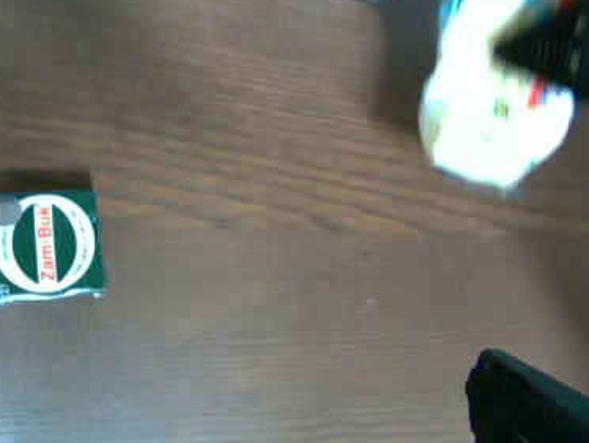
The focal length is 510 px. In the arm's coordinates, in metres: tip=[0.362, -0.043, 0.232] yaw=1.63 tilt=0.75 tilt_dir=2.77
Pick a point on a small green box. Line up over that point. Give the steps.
Small green box: pixel (46, 232)
Going straight down, the gripper lands at: (77, 328)
Error right in the image ≈ -0.024 m
Error up in the image ≈ 0.055 m
Image right, in the arm's axes = (cos(yaw), sin(yaw)) = (cos(1.63), sin(1.63)) = (-0.059, 0.998)
Image up, in the arm's axes = (-sin(yaw), cos(yaw)) = (-0.998, -0.059)
Move = error right × image right + error up × image up = -0.024 × (-0.059, 0.998) + 0.055 × (-0.998, -0.059) = (-0.053, -0.027) m
New position = tip + move = (0.362, -0.043) + (-0.053, -0.027) = (0.309, -0.070) m
Distance to move = √((-0.053)² + (-0.027)²) = 0.059 m
Lined up to begin with (within 0.02 m)? 0.059 ≥ 0.02, so no
